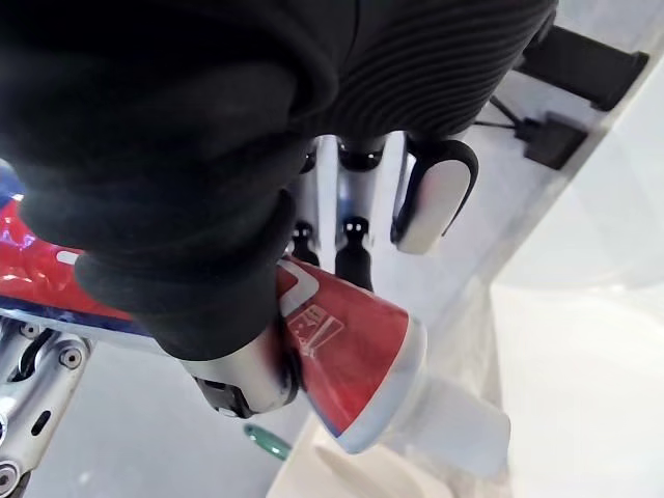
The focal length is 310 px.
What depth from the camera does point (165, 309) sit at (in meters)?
0.06

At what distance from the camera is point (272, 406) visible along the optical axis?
3.71 inches

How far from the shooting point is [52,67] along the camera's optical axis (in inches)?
1.52

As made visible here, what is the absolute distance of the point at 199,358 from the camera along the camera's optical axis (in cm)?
7.4

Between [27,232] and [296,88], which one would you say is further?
[27,232]

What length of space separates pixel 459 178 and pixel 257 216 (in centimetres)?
6.9

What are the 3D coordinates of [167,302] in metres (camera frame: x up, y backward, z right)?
(-0.008, -0.062, -0.031)

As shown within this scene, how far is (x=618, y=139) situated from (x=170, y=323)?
1.351 feet

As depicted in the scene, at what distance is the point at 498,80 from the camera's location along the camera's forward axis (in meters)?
0.07

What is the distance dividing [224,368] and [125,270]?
0.03m

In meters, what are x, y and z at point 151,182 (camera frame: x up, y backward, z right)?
(0.012, -0.048, -0.027)

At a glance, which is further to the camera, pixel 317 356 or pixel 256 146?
pixel 317 356

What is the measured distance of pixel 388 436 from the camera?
0.08 metres

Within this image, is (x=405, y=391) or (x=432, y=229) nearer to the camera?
(x=405, y=391)

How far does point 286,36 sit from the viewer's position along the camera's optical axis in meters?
0.05

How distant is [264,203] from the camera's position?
0.06 meters

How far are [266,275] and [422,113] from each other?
0.05 m

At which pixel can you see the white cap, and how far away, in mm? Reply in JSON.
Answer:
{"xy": [457, 425], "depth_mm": 77}
